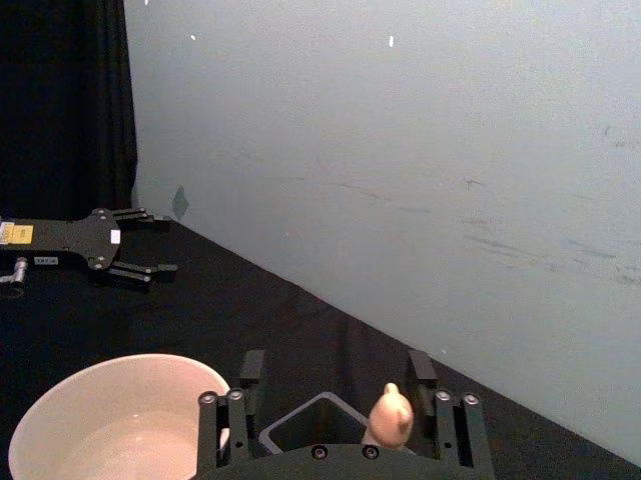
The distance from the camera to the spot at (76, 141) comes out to 89.7 cm.
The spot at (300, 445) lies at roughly 21.3 cm from the camera.
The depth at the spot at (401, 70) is 45.6 cm.
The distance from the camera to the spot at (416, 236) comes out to 48.1 cm.
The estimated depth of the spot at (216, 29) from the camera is 66.8 cm.
